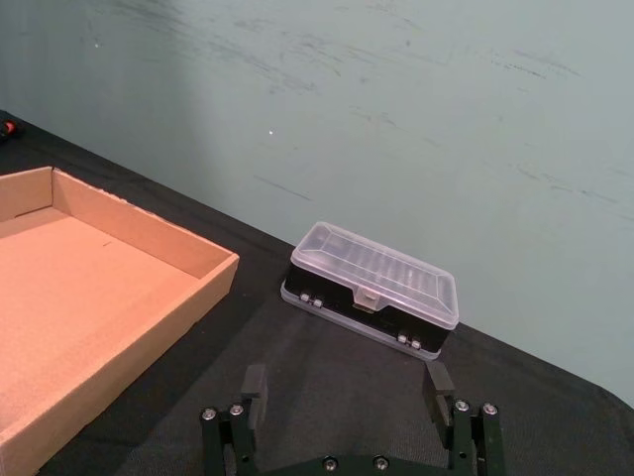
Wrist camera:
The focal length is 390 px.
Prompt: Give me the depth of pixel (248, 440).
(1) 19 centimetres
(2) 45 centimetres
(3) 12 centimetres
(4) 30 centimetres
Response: (3)

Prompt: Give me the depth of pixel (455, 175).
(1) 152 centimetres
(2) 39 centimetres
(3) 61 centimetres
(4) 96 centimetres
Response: (3)

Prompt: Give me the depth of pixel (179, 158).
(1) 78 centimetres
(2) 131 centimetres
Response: (1)

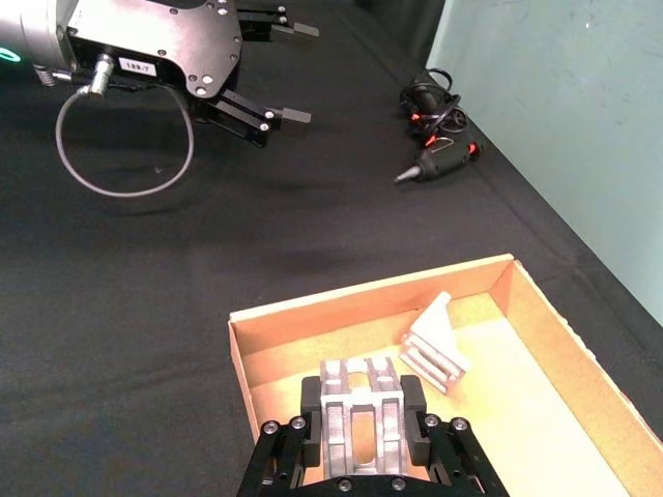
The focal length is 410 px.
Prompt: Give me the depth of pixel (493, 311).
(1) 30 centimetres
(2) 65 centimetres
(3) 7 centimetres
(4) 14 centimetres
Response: (1)

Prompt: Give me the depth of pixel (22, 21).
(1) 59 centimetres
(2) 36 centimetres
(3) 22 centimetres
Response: (3)

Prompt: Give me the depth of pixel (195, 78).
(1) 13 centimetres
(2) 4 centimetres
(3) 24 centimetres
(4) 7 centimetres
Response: (3)

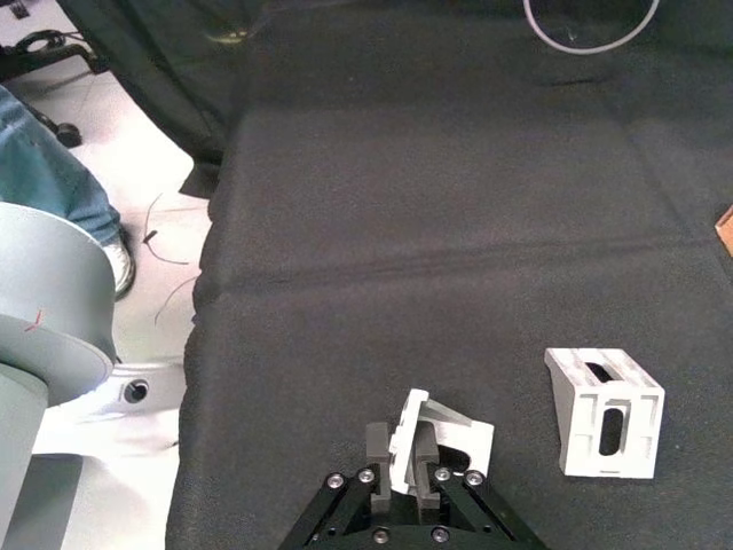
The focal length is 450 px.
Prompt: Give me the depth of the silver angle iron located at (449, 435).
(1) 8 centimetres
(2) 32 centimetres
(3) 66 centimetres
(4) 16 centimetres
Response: (4)

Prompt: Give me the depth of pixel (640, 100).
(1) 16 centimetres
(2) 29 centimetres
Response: (2)

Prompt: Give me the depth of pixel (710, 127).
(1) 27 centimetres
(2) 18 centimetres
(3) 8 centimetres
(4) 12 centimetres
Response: (1)

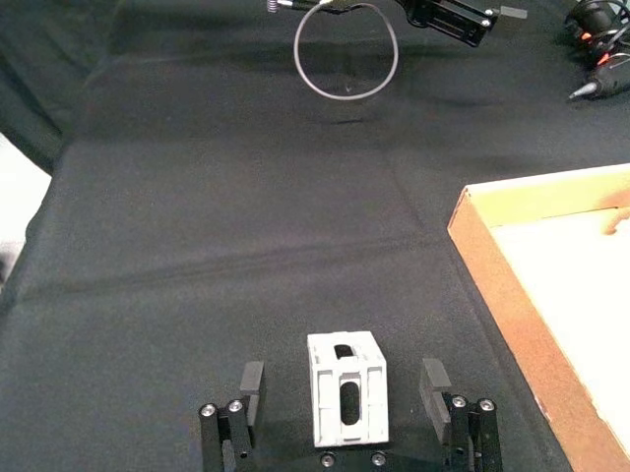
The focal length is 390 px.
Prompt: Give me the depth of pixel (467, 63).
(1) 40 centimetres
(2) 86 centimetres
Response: (1)

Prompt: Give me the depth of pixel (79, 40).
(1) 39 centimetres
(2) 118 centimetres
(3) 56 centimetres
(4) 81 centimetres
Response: (4)

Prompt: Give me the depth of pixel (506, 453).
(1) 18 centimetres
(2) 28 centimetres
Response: (1)

